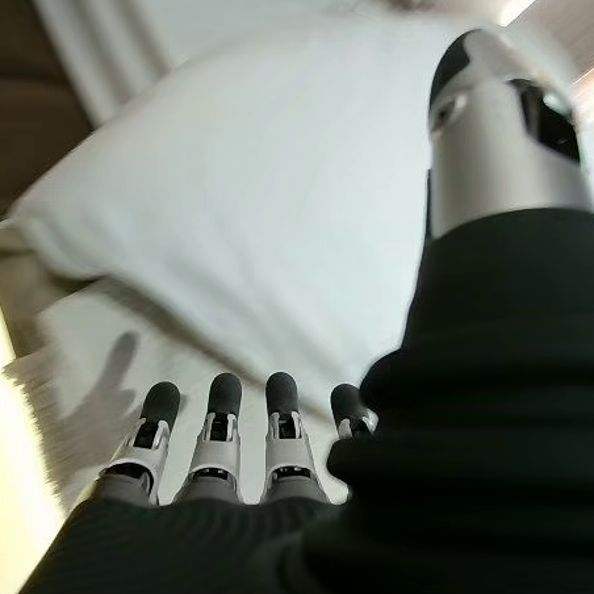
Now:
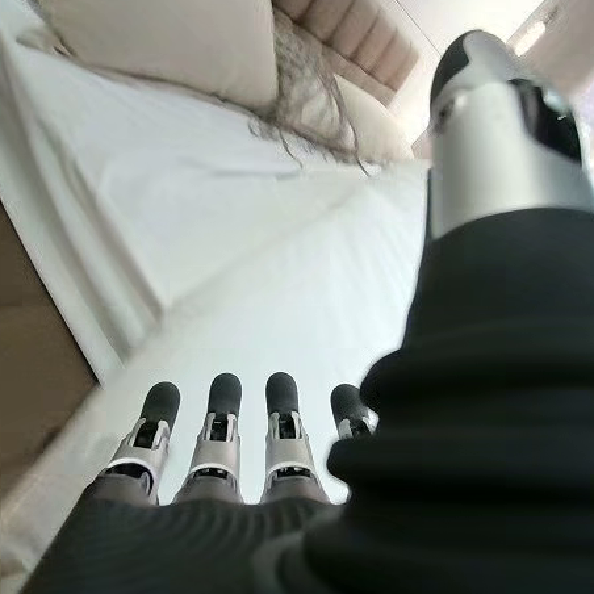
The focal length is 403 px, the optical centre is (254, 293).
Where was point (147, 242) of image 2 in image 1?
[167, 16]
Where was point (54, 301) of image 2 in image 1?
[79, 86]
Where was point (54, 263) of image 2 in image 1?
[80, 47]
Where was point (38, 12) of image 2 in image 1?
out of view
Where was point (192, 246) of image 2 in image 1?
[213, 31]
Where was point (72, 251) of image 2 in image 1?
[96, 30]
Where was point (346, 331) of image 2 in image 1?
[353, 106]
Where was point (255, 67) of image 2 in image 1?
out of view
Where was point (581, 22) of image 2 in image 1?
out of view
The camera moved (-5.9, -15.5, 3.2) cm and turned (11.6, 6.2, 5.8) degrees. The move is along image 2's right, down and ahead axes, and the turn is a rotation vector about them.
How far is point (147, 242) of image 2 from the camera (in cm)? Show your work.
In image 1: (167, 16)
Lens distortion: small
Without the rotation = (167, 16) rotated by (-11.6, -6.2, -5.8) degrees = (110, 127)
Shift in y = 127 - 242 = -115 px
Pixels from centre = 127 - 293 = -166 px
Depth = (focal length × move down - pixels from centre × move ahead) / shift = (403 × (-15.5) - (-166) × 3.2) / (-115) = (-6246.5 - (-531.2)) / (-115) = -5715.3 / (-115) = 49.7 cm
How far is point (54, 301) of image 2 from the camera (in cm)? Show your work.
In image 1: (79, 86)
Lens distortion: small
Without the rotation = (79, 86) rotated by (-11.6, -6.2, -5.8) degrees = (24, 192)
Shift in y = 192 - 301 = -109 px
Pixels from centre = 192 - 293 = -101 px
Depth = (focal length × move down - pixels from centre × move ahead) / shift = (403 × (-15.5) - (-101) × 3.2) / (-109) = (-6246.5 - (-323.2)) / (-109) = -5923.3 / (-109) = 54.3 cm
